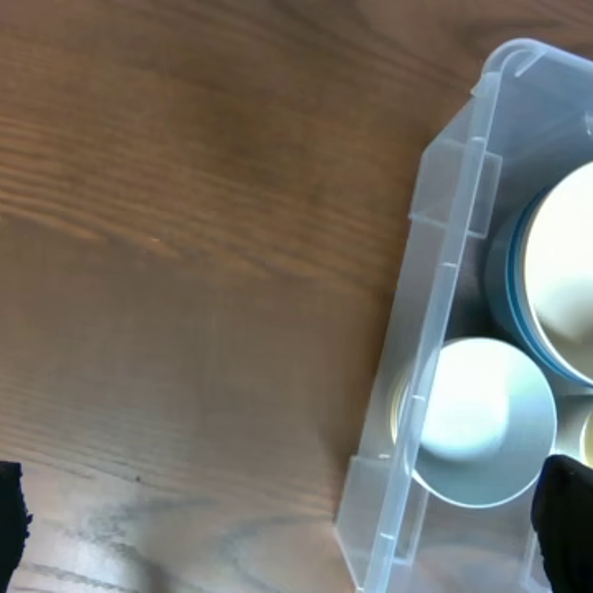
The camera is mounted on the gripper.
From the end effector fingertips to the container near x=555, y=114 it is 40.3 centimeters.
